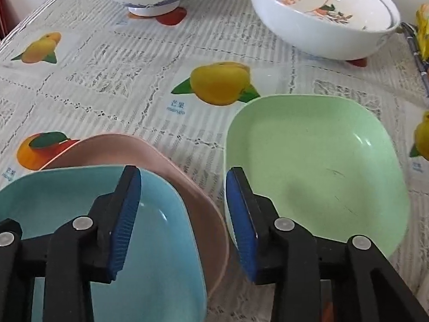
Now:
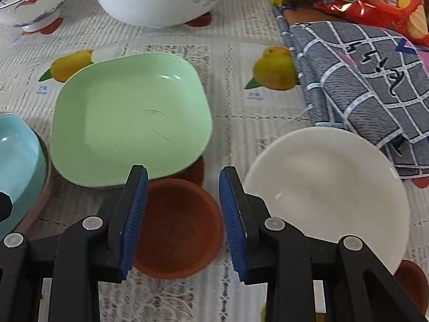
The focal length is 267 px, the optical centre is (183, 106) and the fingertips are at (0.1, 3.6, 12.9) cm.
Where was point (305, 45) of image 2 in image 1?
out of view
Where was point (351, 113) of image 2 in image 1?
out of view
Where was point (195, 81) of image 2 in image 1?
[389, 149]
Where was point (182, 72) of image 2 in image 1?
[373, 133]
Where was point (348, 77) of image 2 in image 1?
out of view
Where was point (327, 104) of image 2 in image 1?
out of view
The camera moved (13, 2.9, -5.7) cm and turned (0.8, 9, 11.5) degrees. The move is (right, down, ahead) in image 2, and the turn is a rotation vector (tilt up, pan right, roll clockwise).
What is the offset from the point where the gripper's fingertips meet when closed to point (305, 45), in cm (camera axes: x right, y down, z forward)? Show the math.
Same point in image 1: out of view, so can't triangulate
Estimated depth ~ 24.6 cm
Right of the camera ~ 12.4 cm
Down from the camera ~ -6.2 cm
Offset = (right, down, depth) - fingertips = (12.4, -6.2, 24.6) - (0.1, 3.6, 12.9) = (12.3, -9.8, 11.7) cm
If I closed now, would that point be between the fingertips? no
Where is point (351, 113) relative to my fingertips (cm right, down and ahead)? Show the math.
Same point in image 1: out of view, so can't triangulate
Estimated depth ~ 18.2 cm
Right of the camera ~ 13.4 cm
Down from the camera ~ 0.5 cm
Offset = (right, down, depth) - fingertips = (13.4, 0.5, 18.2) - (0.1, 3.6, 12.9) = (13.3, -3.1, 5.3) cm
If I closed now, would that point be between the fingertips? no
